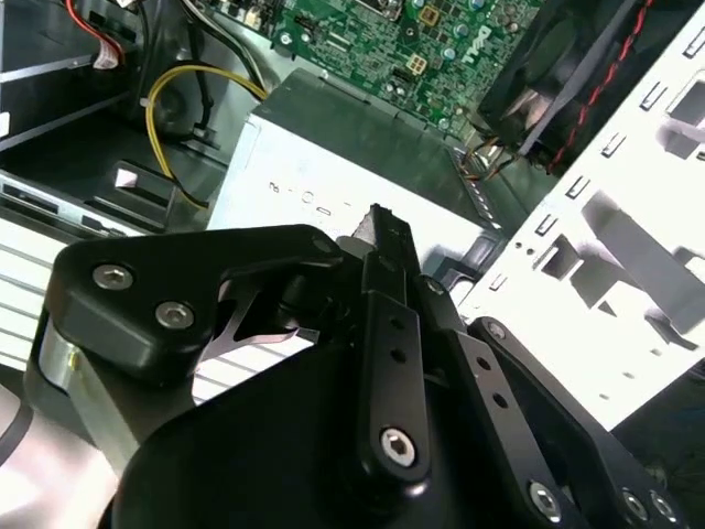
How much depth separates the spot at (327, 288) from the spot at (249, 175)? Measure in centimeters.
Answer:
9.9 centimetres
What's the camera depth reading for the spot at (257, 240)? Measure in centimeters.
Answer:
10.6 centimetres
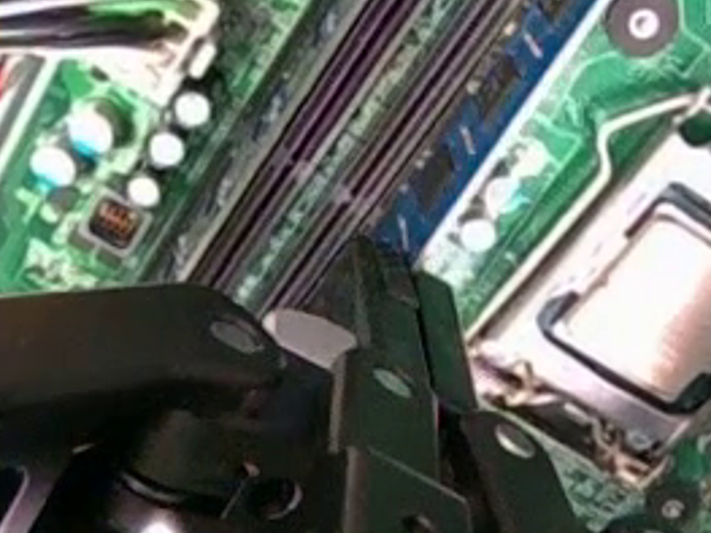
What's the camera depth reading for the spot at (258, 14)? Measure in centimeters.
Answer:
18.8 centimetres
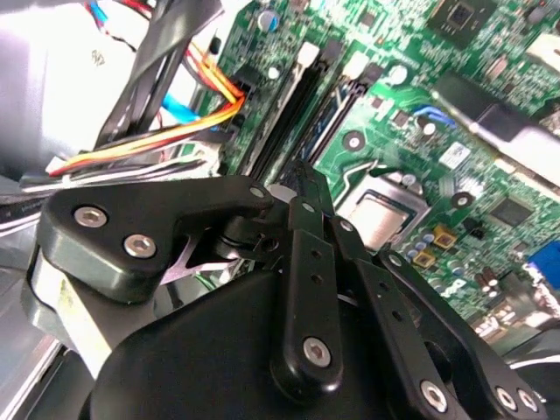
What's the camera depth reading for the spot at (486, 387)? Measure in centimeters.
Answer:
8.2 centimetres
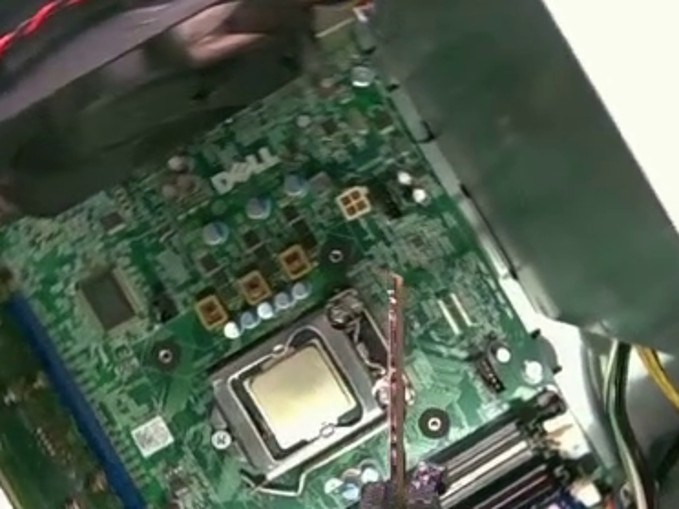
What's the camera depth reading for the spot at (322, 382)? Measure in centimeters.
Answer:
27.6 centimetres
